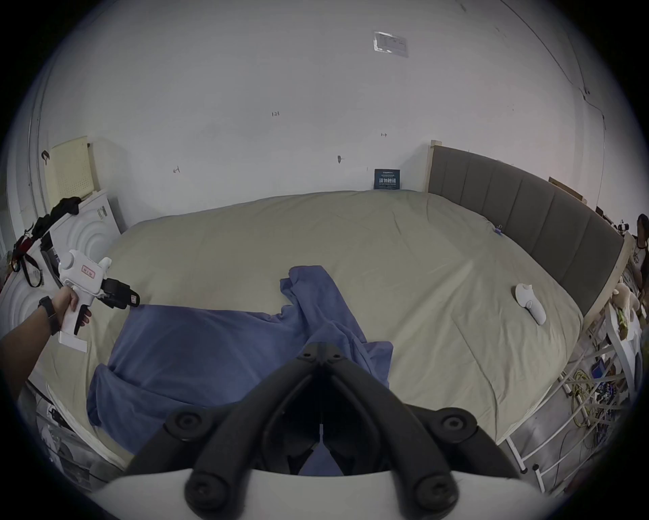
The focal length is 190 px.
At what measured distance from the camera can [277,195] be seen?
106.5cm

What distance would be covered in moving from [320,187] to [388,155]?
0.46 m

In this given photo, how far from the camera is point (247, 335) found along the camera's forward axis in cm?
30.7

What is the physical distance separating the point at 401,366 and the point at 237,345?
277mm

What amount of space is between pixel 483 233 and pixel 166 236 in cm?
132.9

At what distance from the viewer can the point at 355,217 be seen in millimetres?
707

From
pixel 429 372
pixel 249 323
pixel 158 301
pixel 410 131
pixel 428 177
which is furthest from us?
pixel 428 177

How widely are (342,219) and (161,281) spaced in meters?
0.65

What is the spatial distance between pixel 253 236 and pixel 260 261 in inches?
6.45

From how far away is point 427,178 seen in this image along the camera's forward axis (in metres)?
1.08

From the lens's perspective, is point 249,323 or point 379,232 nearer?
point 249,323

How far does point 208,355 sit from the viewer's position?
0.27 metres

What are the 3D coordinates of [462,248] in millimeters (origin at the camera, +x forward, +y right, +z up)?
(510, 440, 38)

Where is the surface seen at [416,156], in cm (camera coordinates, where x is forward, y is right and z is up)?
(103.1, 59.5, 67.1)

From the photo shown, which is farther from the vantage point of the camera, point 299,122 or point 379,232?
point 299,122

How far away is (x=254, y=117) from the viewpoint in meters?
0.79

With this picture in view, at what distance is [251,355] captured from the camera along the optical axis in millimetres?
277

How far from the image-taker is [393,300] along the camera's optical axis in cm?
37.8

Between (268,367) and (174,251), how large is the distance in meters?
0.59

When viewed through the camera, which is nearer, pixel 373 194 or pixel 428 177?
pixel 373 194

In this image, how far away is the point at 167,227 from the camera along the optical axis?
76.1 cm

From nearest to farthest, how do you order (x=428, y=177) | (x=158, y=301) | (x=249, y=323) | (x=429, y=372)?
1. (x=429, y=372)
2. (x=249, y=323)
3. (x=158, y=301)
4. (x=428, y=177)

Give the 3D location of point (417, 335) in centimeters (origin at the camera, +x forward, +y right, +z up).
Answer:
(30.7, 16.8, -13.6)
